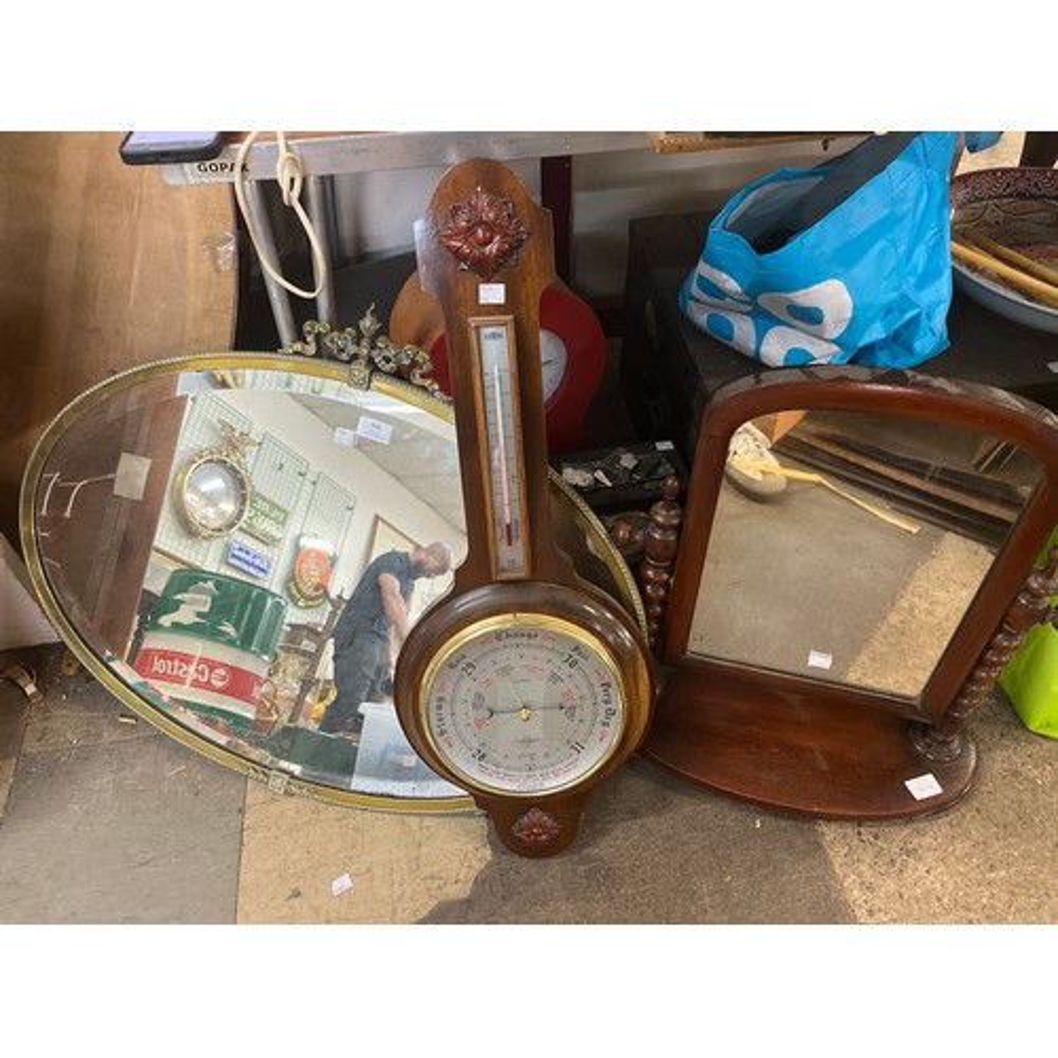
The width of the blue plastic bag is 0.35 metres.
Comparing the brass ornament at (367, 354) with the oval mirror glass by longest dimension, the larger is the oval mirror glass.
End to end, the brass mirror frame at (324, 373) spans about 0.75 metres.
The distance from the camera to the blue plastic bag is 1.72 metres.
